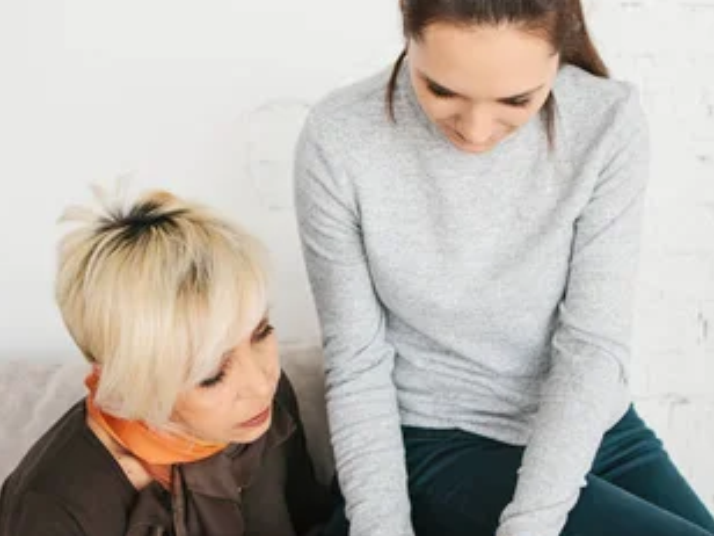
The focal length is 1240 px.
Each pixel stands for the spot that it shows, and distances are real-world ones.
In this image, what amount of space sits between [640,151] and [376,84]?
0.33m

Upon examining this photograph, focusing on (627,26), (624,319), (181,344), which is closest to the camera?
(181,344)

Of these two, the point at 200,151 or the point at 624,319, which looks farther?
the point at 200,151

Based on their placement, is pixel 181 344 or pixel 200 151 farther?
pixel 200 151

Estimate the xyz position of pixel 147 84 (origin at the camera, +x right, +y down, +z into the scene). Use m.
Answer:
(-0.32, -0.28, 1.94)

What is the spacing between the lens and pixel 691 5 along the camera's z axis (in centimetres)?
191

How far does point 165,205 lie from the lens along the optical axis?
1347 mm

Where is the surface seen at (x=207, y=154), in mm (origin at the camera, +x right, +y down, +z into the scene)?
(-235, -180, 1976)

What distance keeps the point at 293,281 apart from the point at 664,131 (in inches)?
25.8

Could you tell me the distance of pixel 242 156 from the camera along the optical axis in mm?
1979

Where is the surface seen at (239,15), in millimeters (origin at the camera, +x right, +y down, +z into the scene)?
(-178, -387, 1910)

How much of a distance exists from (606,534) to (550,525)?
0.22 feet

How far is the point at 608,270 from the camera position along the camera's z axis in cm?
148

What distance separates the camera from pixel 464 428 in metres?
1.52

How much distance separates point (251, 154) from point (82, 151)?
26 centimetres

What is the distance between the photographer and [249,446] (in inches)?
56.8

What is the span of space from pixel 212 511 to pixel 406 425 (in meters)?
0.28

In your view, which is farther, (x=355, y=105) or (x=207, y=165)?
(x=207, y=165)

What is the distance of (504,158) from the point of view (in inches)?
57.7

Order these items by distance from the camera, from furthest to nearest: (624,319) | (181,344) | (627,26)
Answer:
(627,26)
(624,319)
(181,344)

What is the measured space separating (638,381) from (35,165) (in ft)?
3.45

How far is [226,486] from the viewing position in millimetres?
1390

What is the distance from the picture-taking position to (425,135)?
147 cm
